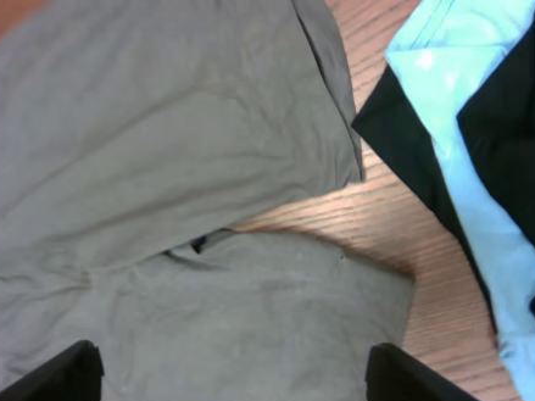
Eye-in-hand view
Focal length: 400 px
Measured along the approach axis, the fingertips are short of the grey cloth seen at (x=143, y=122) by 31.7 cm.
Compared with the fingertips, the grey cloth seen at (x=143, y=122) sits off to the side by 9.0 cm to the left.
